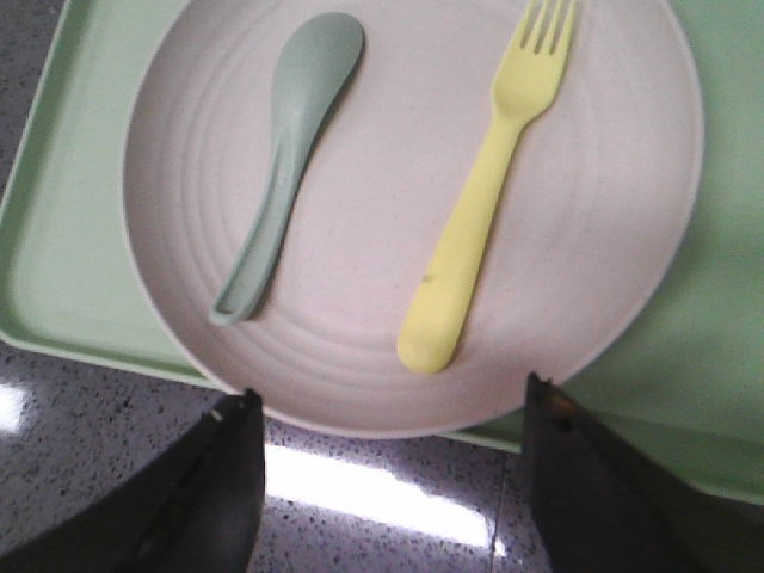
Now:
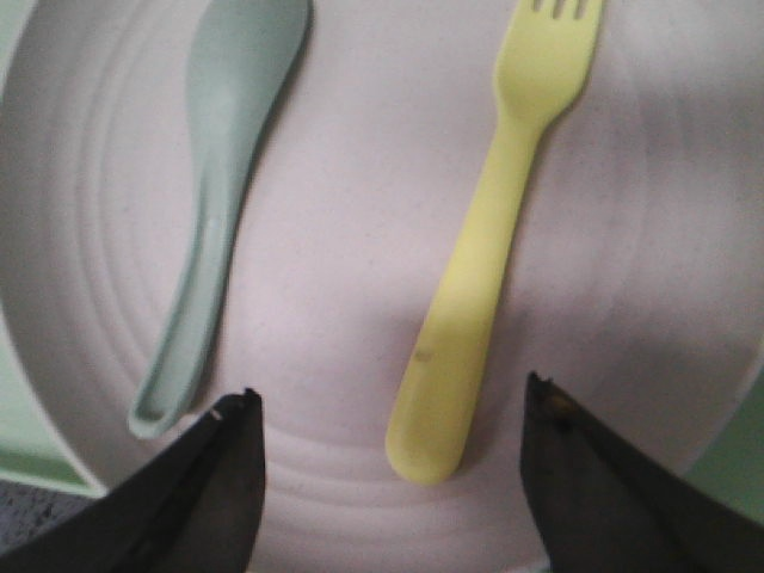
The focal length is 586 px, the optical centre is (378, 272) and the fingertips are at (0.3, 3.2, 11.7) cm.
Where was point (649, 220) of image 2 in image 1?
[598, 194]
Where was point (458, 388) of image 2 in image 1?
[453, 304]
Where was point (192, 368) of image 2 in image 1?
[257, 283]
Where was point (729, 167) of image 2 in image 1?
[653, 156]
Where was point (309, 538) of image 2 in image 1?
[336, 406]
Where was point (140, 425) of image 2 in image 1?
[217, 317]
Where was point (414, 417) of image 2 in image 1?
[419, 324]
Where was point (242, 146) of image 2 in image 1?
[308, 129]
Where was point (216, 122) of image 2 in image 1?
[291, 111]
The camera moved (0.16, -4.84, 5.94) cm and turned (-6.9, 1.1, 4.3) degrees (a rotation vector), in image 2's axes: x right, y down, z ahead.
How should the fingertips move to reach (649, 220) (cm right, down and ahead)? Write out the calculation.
In image 1: (598, 194)
Lens distortion: small
Corrected for the turn = (598, 194) rotated by (6.9, -1.1, -4.3) degrees = (581, 105)
Parallax in y = 105 - 220 = -115 px
Pixels from centre = 105 - 272 = -167 px
Depth = (focal length * move down - pixels from centre * move ahead) / parallax = (586 * (-4.84) - (-167) * 5.94) / (-115) = (-2836.24 - (-991.98)) / (-115) = -1844.26 / (-115) = 16.0 cm
Right of the camera = (x - centre x) * depth / focal length = (649 - 378) * 16.0 / 586 = 7.4 cm
Down from the camera = (y - centre y) * depth / focal length = (220 - 272) * 16.0 / 586 = -1.4 cm
Offset = (right, down, depth) - fingertips = (7.4, -1.4, 16.0) - (0.3, 3.2, 11.7) = (7.1, -4.6, 4.3) cm
Between the fingers? no
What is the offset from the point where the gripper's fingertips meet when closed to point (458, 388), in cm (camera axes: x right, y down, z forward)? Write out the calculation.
In image 1: (453, 304)
Lens distortion: small
Corrected for the turn = (453, 304) rotated by (6.9, -1.1, -4.3) degrees = (441, 228)
Parallax in y = 228 - 388 = -160 px
Pixels from centre = 228 - 272 = -44 px
Depth = (focal length * move down - pixels from centre * move ahead) / parallax = (586 * (-4.84) - (-44) * 5.94) / (-160) = (-2836.24 - (-261.36)) / (-160) = -2574.88 / (-160) = 16.1 cm
Right of the camera = (x - centre x) * depth / focal length = (458 - 378) * 16.1 / 586 = 2.2 cm
Down from the camera = (y - centre y) * depth / focal length = (388 - 272) * 16.1 / 586 = 3.2 cm
Offset = (right, down, depth) - fingertips = (2.2, 3.2, 16.1) - (0.3, 3.2, 11.7) = (1.9, 0.0, 4.4) cm
Between the fingers? no
